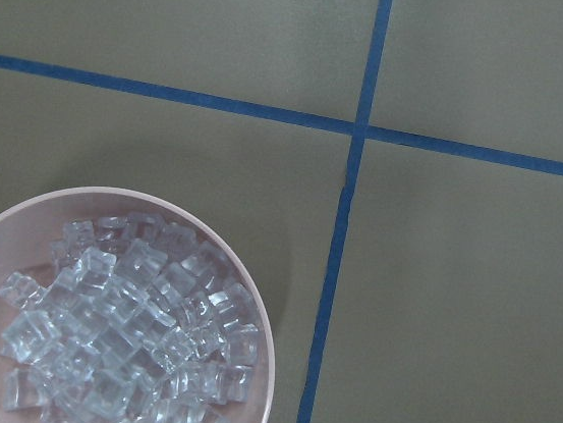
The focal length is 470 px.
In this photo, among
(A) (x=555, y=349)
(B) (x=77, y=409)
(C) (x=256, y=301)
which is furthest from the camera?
(A) (x=555, y=349)

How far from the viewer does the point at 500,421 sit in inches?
13.71

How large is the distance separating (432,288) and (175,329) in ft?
0.618

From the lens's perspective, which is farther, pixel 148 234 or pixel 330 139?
pixel 330 139

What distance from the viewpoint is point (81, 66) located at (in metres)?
0.366

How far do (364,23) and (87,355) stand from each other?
0.999 feet

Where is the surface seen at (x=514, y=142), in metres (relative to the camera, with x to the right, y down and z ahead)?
(0.177, -0.053, 0.351)

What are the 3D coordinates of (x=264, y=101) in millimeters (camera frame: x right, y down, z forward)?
(-13, -84, 360)

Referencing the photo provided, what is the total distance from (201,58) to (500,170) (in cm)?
24.3

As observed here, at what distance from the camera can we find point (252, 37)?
0.361 metres

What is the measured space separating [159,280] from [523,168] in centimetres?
27.6

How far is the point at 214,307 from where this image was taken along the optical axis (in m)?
0.303

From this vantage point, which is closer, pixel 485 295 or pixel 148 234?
pixel 148 234

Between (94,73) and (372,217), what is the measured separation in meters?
0.239

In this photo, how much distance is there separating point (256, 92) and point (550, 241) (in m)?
0.250

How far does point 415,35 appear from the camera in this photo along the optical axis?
1.165 ft

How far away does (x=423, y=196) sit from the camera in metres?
0.353

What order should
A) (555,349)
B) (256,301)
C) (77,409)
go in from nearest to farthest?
(256,301) < (77,409) < (555,349)

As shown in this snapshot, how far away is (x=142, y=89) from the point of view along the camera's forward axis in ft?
1.192

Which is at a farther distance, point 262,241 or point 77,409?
point 262,241

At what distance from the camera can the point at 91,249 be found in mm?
312

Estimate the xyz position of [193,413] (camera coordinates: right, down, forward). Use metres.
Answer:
(-0.056, 0.129, 0.304)

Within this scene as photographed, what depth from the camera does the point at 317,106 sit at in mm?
358
